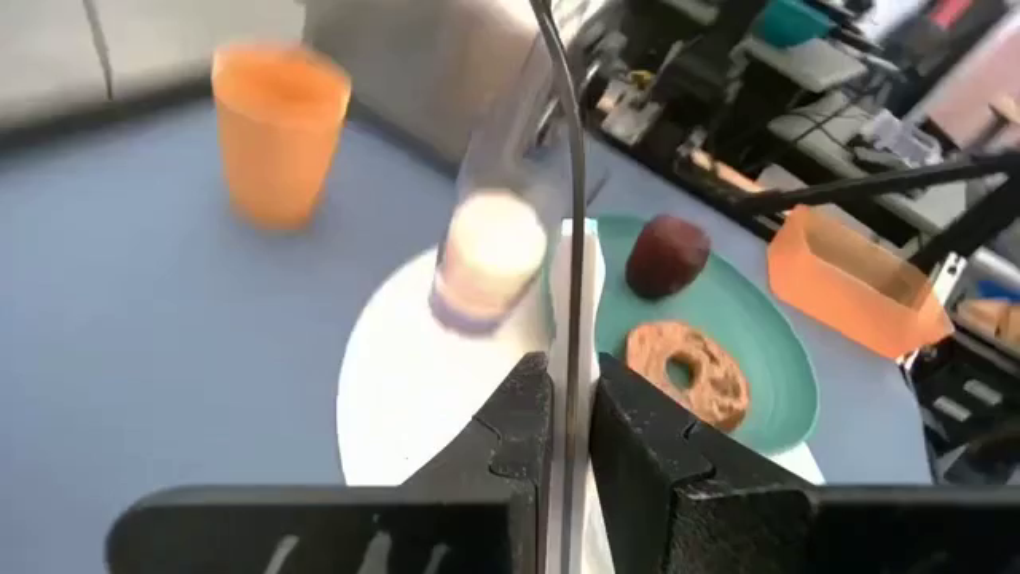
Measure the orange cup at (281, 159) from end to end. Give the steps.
True size: about 12.6 cm
Edge pixels: (281, 45), (281, 228)
Size in pixels = 228 - 45 = 183 px
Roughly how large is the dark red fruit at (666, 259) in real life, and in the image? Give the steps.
True size: about 7.7 cm
Edge pixels: (647, 299), (685, 222)
Size in pixels = sqrt((685 - 647)^2 + (299 - 222)^2) = 86 px
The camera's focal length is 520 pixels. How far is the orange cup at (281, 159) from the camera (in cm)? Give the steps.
Distance = focal length * true size / size in pixels = 520 * 12.6 / 183 = 35.8 cm
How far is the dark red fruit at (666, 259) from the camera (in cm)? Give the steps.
Distance = focal length * true size / size in pixels = 520 * 7.7 / 86 = 46.6 cm
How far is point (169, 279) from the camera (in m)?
0.32
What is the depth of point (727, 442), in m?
0.07
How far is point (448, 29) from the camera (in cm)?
44.1
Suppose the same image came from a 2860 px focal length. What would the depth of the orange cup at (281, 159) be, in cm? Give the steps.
Distance = focal length * true size / size in pixels = 2860 * 12.6 / 183 = 196.9 cm
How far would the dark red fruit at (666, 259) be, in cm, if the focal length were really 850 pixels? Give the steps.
Distance = focal length * true size / size in pixels = 850 * 7.7 / 86 = 76.1 cm
